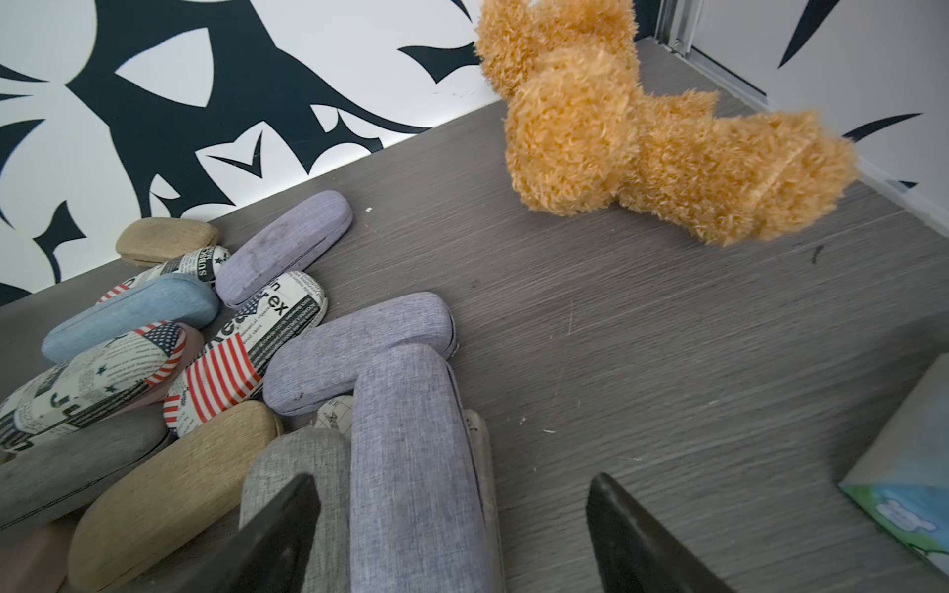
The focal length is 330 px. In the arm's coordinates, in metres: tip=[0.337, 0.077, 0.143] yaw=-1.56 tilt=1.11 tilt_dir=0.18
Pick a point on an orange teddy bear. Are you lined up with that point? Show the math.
Orange teddy bear: at (736, 178)
Going straight down, the gripper lands at: (527, 522)
Offset right in the picture ≈ 0.148 m
Offset up in the picture ≈ 0.149 m
Picture right, in the arm's axes = (cos(yaw), sin(yaw)) = (cos(-1.56), sin(-1.56)) = (0.011, -1.000)
Picture up, in the arm's axes = (-sin(yaw), cos(yaw)) = (1.000, 0.011)
Move = offset right · picture right + offset up · picture up = 0.148 · (0.011, -1.000) + 0.149 · (1.000, 0.011) = (0.151, -0.146) m
Goal = tip + move = (0.337, 0.077) + (0.151, -0.146) = (0.488, -0.069) m
Length of the move = √(0.151² + (-0.146)²) = 0.210 m
Lined up (within 0.02 m)? 0.210 ≥ 0.02, so no
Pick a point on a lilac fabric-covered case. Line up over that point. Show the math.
Lilac fabric-covered case: at (298, 237)
Going straight down, the gripper lands at: (527, 522)
Offset right in the picture ≈ -0.199 m
Offset up in the picture ≈ 0.230 m
Picture right, in the arm's axes = (cos(yaw), sin(yaw)) = (cos(-1.56), sin(-1.56)) = (0.011, -1.000)
Picture up, in the arm's axes = (-sin(yaw), cos(yaw)) = (1.000, 0.011)
Move = offset right · picture right + offset up · picture up = -0.199 · (0.011, -1.000) + 0.230 · (1.000, 0.011) = (0.228, 0.202) m
Goal = tip + move = (0.337, 0.077) + (0.228, 0.202) = (0.565, 0.279) m
Length of the move = √(0.228² + 0.202²) = 0.305 m
Lined up to begin with (within 0.02 m)? 0.305 ≥ 0.02, so no
